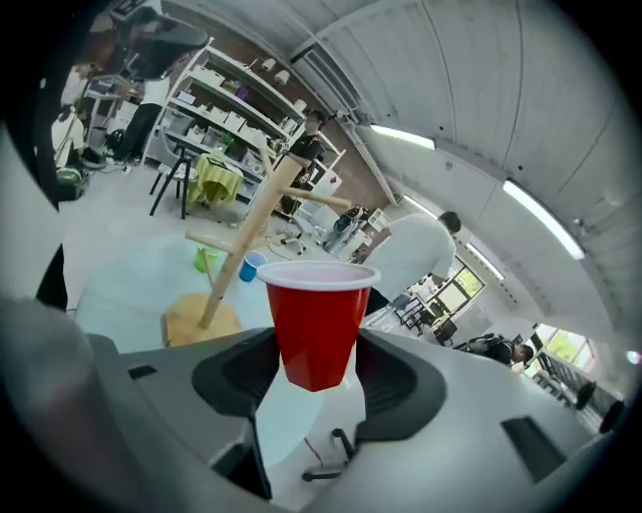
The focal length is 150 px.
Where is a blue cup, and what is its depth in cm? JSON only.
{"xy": [253, 261], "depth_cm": 43.6}
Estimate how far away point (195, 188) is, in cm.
127.0
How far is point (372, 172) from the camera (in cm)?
458.7
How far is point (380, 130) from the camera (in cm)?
211.4
